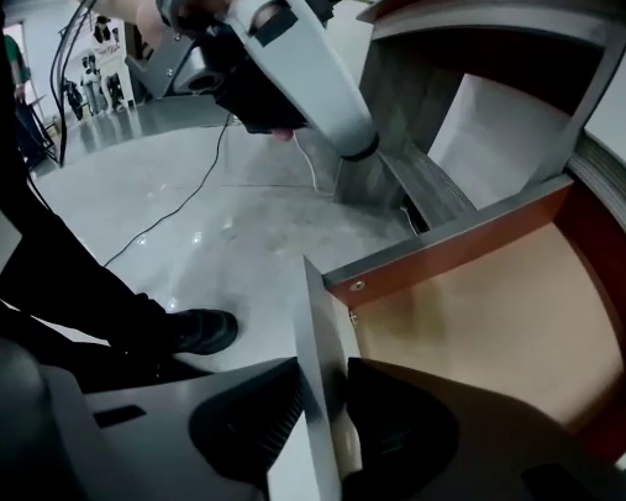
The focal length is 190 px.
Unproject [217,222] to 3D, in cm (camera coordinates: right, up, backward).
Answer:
(-39.1, 11.9, -73.3)

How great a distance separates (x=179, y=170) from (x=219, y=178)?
0.652 feet

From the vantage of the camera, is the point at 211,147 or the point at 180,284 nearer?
the point at 180,284

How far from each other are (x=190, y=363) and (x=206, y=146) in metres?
0.821

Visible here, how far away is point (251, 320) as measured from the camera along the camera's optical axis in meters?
0.516

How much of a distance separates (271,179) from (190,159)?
0.384 m

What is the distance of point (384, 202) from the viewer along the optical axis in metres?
0.880

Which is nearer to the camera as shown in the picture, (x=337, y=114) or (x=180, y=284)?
(x=337, y=114)

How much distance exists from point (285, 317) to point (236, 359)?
0.606 ft

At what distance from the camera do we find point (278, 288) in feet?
1.923

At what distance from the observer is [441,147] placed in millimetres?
645

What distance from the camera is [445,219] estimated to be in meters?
0.404

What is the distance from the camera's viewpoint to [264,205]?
0.818m

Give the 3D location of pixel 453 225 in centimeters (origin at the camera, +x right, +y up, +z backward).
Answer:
(9.6, 2.0, -10.8)

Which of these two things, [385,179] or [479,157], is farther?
[385,179]

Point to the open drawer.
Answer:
(493, 317)

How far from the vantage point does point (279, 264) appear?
25.21 inches

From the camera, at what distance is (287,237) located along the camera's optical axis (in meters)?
0.720
